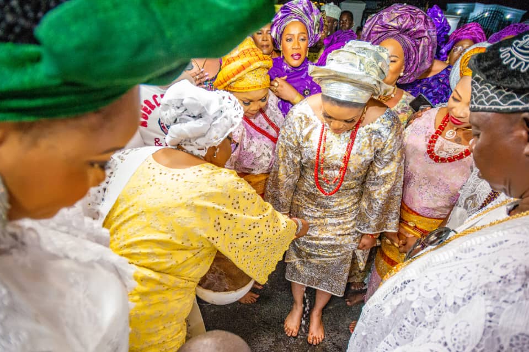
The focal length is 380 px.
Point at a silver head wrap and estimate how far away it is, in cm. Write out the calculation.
Position in the image: (353, 72)
Opposite edges: (314, 81), (388, 65)
Size in the image = √((388 − 314)² + (81 − 65)²) = 76 px
Physical size ≈ 28.0 cm
Depth = focal length × physical size / size in the image = 380 × 28.0 / 76 = 140.0 cm
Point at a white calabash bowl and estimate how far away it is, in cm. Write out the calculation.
Position in the image: (223, 294)
Opposite edges: (197, 296), (252, 286)
Size in the image = √((252 − 197)² + (296 − 286)²) = 56 px
Physical size ≈ 21.1 cm
Depth = focal length × physical size / size in the image = 380 × 21.1 / 56 = 143.2 cm
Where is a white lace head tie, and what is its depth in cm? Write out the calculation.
Position in the image: (198, 117)
Opposite edges: (160, 114), (241, 119)
Size in the image = √((241 − 160)² + (119 − 114)²) = 81 px
Physical size ≈ 25.4 cm
Depth = focal length × physical size / size in the image = 380 × 25.4 / 81 = 119.2 cm
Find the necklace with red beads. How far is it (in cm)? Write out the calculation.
Position in the image: (321, 161)
Opposite edges: (323, 194), (358, 120)
Size in the image = √((358 − 323)² + (194 − 120)²) = 82 px
Physical size ≈ 33.7 cm
Depth = focal length × physical size / size in the image = 380 × 33.7 / 82 = 156.2 cm
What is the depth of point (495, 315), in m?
0.720
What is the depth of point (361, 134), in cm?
154.1
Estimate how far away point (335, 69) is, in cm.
140.3
